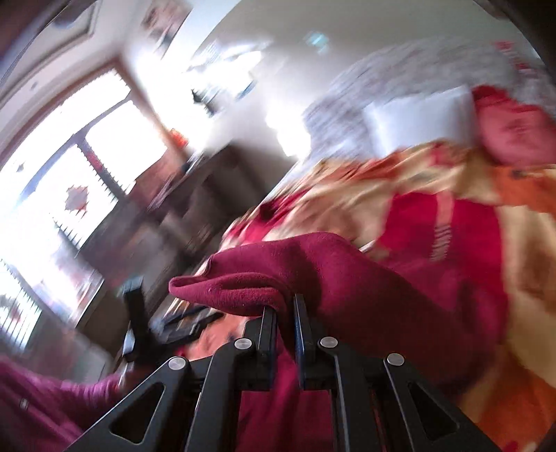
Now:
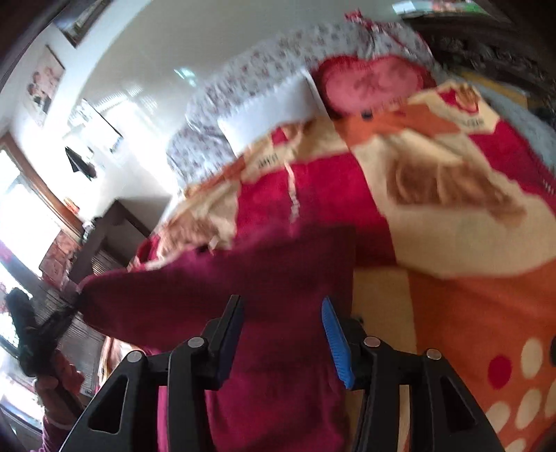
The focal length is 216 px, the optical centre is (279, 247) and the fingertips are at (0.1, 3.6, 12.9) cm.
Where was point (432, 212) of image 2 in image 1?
[540, 309]
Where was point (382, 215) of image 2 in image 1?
[504, 289]
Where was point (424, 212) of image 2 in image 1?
[536, 304]
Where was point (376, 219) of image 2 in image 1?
[500, 292]
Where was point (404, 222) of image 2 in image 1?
[520, 305]
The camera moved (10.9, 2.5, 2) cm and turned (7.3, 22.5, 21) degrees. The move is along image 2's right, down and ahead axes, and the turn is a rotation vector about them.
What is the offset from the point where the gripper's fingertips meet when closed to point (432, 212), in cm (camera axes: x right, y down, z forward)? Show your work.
In image 1: (540, 309)
Lens distortion: too large to triangulate
Estimated depth ~ 19.0 cm
Right of the camera ~ 16.8 cm
Down from the camera ~ -3.8 cm
From the fingertips = (right, down, depth) - fingertips = (16.8, -3.8, 19.0) - (0.1, 3.6, 12.9) = (16.7, -7.4, 6.1) cm
Would closing now pinch that exact spot? no
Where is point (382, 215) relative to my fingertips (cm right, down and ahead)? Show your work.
In image 1: (504, 289)
Lens distortion: too large to triangulate
Estimated depth ~ 22.1 cm
Right of the camera ~ 11.6 cm
Down from the camera ~ -3.6 cm
From the fingertips = (right, down, depth) - fingertips = (11.6, -3.6, 22.1) - (0.1, 3.6, 12.9) = (11.5, -7.2, 9.2) cm
Would closing now pinch that exact spot? no
